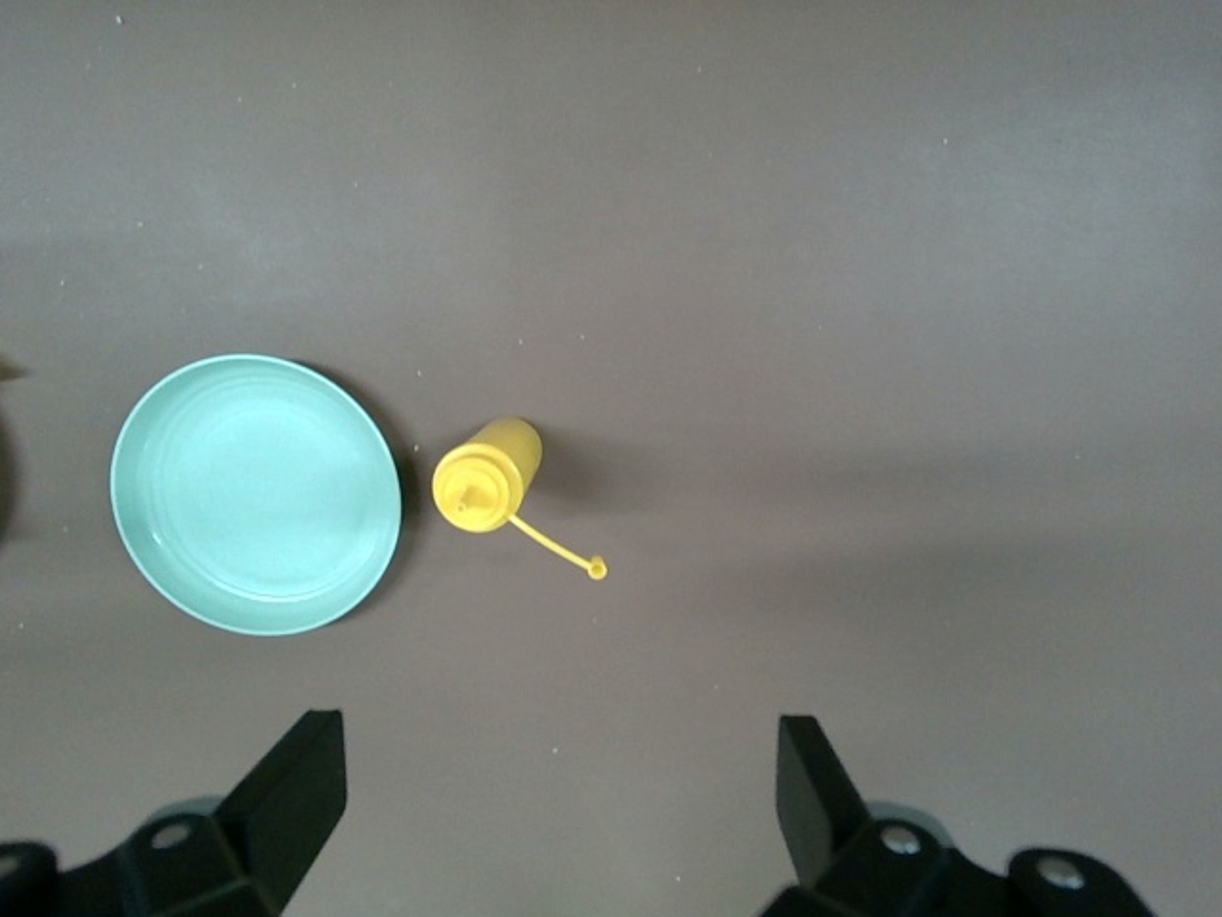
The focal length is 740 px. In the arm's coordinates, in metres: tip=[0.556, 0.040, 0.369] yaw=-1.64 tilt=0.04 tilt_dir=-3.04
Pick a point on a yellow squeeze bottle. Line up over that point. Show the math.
Yellow squeeze bottle: pixel (482, 478)
Going straight down, the gripper lands at: (592, 464)
Gap right in the image ~ -0.054 m
Gap up in the image ~ 0.017 m
Image right, in the arm's axes = (cos(yaw), sin(yaw)) = (cos(-1.64), sin(-1.64)) = (-0.069, -0.998)
Image up, in the arm's axes = (-sin(yaw), cos(yaw)) = (0.998, -0.069)
Move = gap right * image right + gap up * image up = -0.054 * (-0.069, -0.998) + 0.017 * (0.998, -0.069) = (0.021, 0.053) m
Target = tip + move = (0.556, 0.040) + (0.021, 0.053) = (0.577, 0.093) m
Length of the move = sqrt(0.021**2 + 0.053**2) = 0.057 m
Lined up before moving (within 0.02 m)? 0.057 >= 0.02, so no
